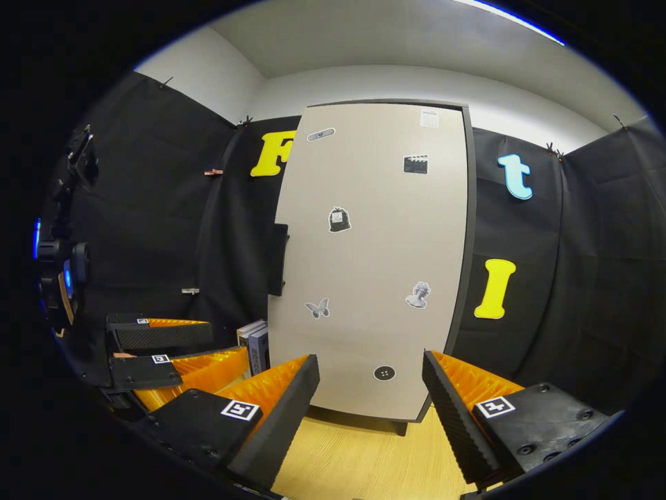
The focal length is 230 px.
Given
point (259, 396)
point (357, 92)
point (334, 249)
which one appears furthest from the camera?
point (357, 92)

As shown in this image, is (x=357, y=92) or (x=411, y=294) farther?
(x=357, y=92)

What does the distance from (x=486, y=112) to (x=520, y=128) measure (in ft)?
0.676

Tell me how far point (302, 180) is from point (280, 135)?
765 mm

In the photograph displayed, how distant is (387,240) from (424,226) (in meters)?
0.060

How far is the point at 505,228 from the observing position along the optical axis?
688 mm

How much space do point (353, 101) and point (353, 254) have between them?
35.9 centimetres

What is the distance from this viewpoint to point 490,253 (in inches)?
27.79

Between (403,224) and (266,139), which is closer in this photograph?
(403,224)

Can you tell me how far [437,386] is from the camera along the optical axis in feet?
0.301

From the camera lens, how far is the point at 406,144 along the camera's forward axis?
31.7 cm

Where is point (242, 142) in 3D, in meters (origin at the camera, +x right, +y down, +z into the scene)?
(-0.521, -0.664, 1.023)

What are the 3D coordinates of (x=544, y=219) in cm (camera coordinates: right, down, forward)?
(89.0, -16.0, 62.3)

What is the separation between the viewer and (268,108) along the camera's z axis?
104.2 centimetres

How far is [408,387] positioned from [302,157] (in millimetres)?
514

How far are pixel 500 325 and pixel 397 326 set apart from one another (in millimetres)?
721

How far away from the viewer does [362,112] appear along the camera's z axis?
1.172ft

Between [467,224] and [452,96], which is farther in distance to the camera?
[452,96]

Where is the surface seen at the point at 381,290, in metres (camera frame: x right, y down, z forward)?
(0.071, 0.069, 0.323)

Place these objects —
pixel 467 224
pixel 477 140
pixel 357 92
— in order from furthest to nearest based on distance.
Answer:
pixel 357 92 → pixel 477 140 → pixel 467 224

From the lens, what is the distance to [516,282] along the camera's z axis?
66.3 cm

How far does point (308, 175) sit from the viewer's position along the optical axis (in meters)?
0.391

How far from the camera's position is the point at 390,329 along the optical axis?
31.2 centimetres
